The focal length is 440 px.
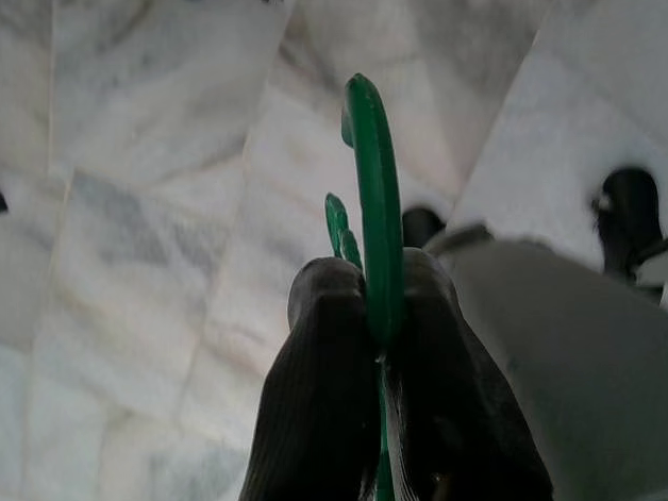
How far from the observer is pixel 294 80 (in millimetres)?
600

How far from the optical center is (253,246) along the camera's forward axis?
653 millimetres

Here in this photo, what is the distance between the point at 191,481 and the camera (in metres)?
0.757

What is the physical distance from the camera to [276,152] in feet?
2.040

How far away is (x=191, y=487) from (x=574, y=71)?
2.913 feet

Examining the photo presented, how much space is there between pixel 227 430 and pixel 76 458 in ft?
1.039

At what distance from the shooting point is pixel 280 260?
2.136 ft

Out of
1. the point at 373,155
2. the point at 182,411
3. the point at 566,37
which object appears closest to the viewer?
the point at 373,155

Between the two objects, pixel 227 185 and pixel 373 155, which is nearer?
pixel 373 155

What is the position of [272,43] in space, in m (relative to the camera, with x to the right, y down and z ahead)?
(-0.085, -0.288, 0.596)

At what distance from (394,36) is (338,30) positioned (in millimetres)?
75

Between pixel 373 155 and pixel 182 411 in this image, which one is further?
pixel 182 411

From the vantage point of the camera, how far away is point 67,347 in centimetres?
74.2

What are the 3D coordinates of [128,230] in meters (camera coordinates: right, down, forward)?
(-0.325, -0.032, 0.679)

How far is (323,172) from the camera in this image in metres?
0.617

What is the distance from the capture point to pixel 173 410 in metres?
0.733

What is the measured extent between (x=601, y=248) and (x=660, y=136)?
0.523 ft

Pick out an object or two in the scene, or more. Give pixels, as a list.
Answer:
- green hanger (369, 207)
